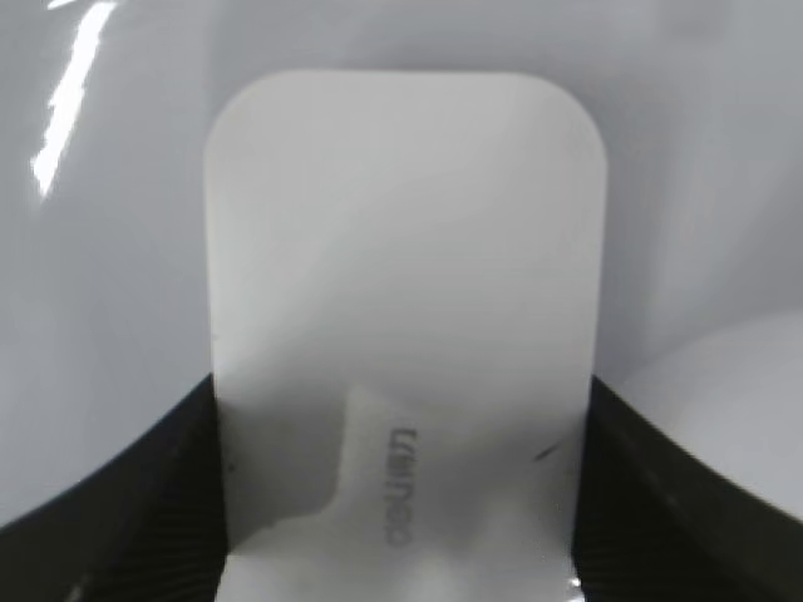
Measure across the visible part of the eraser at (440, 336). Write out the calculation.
Real size: about 6.0 cm
Edge pixels: (212, 336), (595, 336)
Size in the image = 595 - 212 = 383 px
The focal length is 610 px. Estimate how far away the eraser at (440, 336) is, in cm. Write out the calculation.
Depth = focal length * real size / size in the image = 610 * 6.0 / 383 = 9.6 cm
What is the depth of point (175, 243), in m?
0.134
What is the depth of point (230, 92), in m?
0.124
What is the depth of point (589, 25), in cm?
11.6
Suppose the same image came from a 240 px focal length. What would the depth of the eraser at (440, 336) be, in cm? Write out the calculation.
Depth = focal length * real size / size in the image = 240 * 6.0 / 383 = 3.8 cm
